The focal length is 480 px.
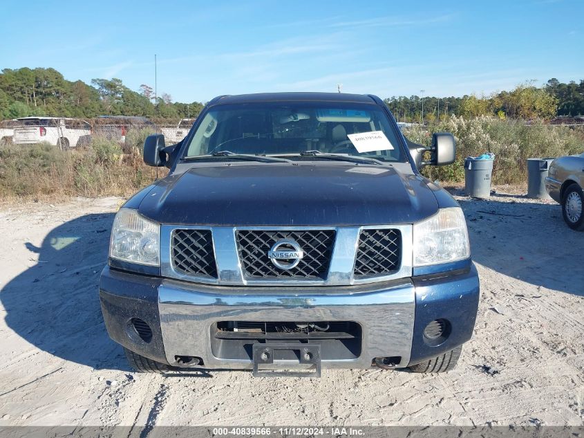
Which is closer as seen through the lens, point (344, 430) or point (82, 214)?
point (344, 430)

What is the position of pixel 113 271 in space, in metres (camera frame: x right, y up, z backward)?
(-1.02, -0.30, -2.74)

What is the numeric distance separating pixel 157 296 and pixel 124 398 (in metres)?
0.89

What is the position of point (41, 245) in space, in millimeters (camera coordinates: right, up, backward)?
(-3362, -362, -6453)

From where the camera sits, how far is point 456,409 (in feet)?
9.15

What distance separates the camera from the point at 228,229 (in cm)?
250

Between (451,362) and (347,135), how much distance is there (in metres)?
1.88

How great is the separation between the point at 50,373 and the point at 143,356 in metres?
0.93

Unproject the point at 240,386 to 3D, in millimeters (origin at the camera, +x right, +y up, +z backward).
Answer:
(-332, -1070, -3072)

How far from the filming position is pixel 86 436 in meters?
2.56

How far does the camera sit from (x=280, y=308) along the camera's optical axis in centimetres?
243

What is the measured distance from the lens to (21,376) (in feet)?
10.7

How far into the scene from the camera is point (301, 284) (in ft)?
8.19

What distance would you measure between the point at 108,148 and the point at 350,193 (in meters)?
10.9

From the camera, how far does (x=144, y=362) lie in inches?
116

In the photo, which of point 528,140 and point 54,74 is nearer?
point 528,140

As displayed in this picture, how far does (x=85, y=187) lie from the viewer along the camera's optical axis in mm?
10312

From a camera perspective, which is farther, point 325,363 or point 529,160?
point 529,160

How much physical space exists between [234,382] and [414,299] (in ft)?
4.47

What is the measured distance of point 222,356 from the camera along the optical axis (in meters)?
2.53

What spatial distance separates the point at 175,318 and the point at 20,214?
7172 millimetres

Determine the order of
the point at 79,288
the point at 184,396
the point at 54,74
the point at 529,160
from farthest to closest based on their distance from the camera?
the point at 54,74 → the point at 529,160 → the point at 79,288 → the point at 184,396

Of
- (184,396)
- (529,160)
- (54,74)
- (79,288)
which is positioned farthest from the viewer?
(54,74)
